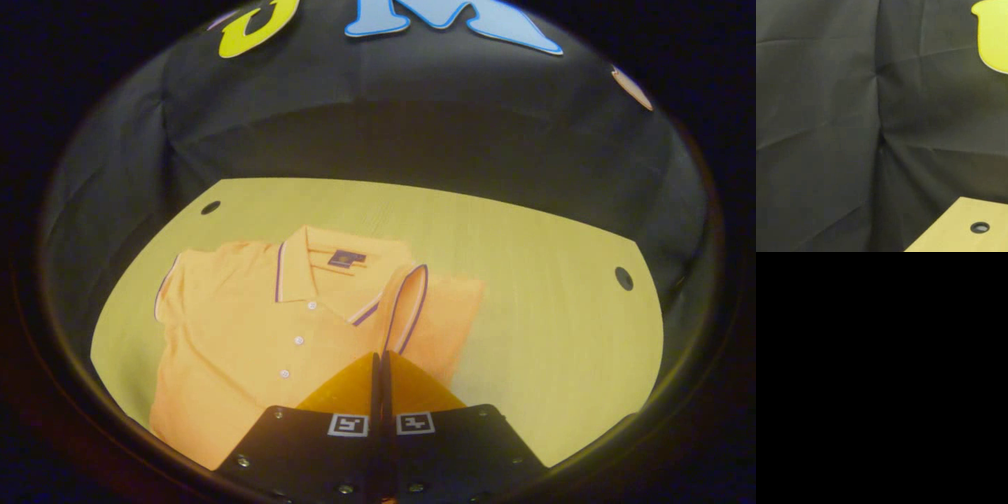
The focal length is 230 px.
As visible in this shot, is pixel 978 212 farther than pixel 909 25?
No

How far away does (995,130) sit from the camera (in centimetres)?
63.3

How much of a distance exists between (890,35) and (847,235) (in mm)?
963

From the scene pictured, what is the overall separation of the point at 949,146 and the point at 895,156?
276mm

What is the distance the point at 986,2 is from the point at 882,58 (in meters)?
0.502

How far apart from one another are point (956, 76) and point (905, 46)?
0.301 m

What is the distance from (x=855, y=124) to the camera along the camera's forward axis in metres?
0.962

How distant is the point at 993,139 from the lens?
638mm

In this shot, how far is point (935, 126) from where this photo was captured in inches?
31.66

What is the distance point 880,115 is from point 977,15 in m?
0.604

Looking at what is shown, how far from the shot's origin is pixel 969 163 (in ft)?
2.319

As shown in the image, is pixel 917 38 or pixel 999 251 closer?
pixel 999 251

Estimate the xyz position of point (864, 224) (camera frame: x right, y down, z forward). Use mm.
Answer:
(-117, 472, 943)

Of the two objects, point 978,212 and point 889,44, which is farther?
point 889,44

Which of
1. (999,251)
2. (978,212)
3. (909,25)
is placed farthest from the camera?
(909,25)

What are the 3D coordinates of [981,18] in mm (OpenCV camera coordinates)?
(274, -426, 648)

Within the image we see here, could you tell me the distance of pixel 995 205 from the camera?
2.098 feet

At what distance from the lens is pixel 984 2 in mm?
640

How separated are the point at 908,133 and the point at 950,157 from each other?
214 mm

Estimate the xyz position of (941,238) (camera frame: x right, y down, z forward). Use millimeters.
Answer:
(143, 358, 559)

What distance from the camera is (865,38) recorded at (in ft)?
3.207

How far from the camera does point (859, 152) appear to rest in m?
0.973

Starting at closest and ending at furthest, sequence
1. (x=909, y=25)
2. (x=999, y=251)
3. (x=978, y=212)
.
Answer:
(x=999, y=251), (x=978, y=212), (x=909, y=25)
